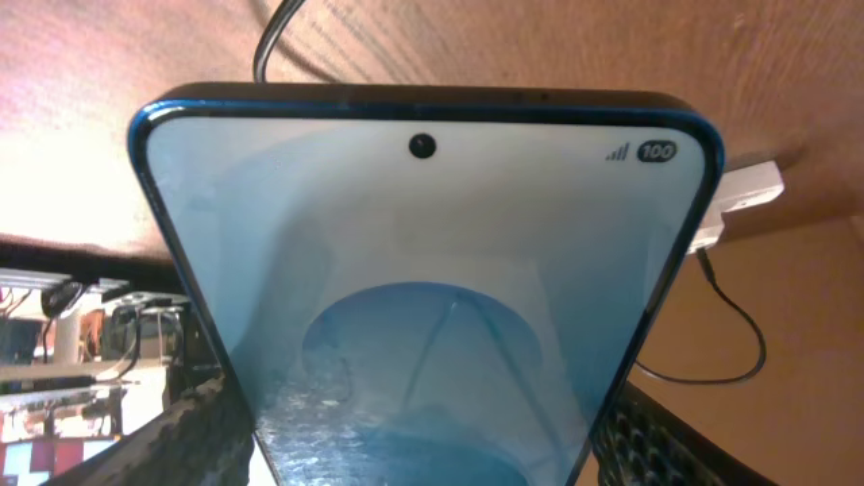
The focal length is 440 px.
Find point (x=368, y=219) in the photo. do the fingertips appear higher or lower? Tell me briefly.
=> In the photo, the fingertips appear lower than point (x=368, y=219).
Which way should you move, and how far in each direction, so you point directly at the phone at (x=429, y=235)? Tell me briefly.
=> About 0.0 cm to the right and 4.4 cm up.
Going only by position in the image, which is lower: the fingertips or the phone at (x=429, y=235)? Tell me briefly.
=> The fingertips are lower in the image.
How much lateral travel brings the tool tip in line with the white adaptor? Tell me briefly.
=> 28.7 cm to the right, approximately.
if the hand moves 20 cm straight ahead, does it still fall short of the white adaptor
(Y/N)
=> Y
